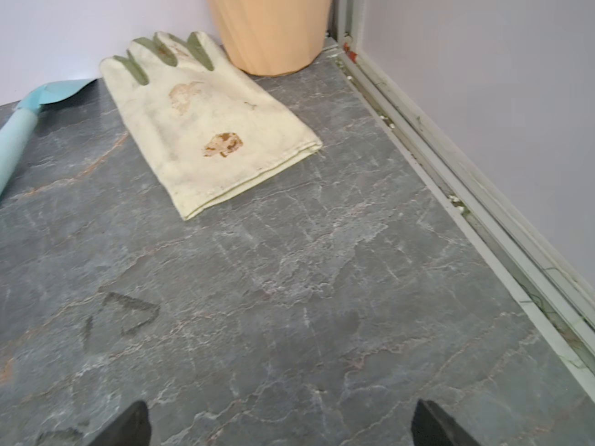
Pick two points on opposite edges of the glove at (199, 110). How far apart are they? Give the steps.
Physical size ≈ 12.7 cm
Endpoints: (139, 148), (251, 79)
Apparent size = √((251 − 139)² + (148 − 79)²) = 132 px
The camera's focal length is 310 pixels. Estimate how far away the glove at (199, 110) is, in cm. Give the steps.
Depth = focal length × physical size / apparent size = 310 × 12.7 / 132 = 29.8 cm
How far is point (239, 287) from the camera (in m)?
0.208
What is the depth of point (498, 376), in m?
0.167
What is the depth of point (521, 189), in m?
0.226
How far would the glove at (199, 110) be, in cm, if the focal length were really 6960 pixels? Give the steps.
Depth = focal length × physical size / apparent size = 6960 × 12.7 / 132 = 669.6 cm
